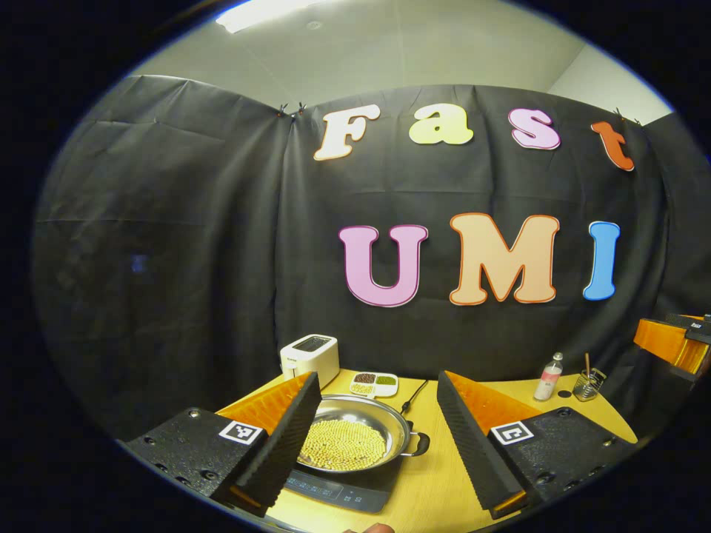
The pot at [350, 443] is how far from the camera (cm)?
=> It's 35.8 centimetres away.
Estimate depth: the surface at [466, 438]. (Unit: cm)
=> The camera is 7.1 centimetres from the surface at [466, 438].
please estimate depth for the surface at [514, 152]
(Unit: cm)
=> Maybe 60.0 centimetres.
